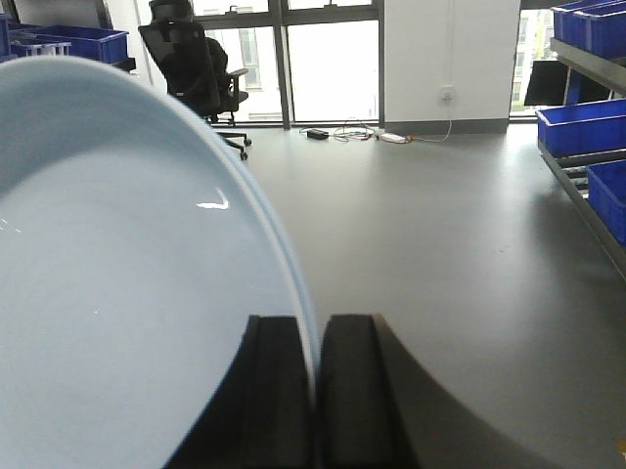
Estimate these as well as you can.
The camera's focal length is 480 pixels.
viewer distance to pixel (62, 277): 16 cm
depth of the glossy pale bluish-white plate seen at (117, 292): 16 cm
extra depth of pixel (569, 106) over pixel (60, 264): 256 cm
camera range to pixel (322, 194): 286 cm
farther from lens, pixel (434, 268) or pixel (405, 182): pixel (405, 182)
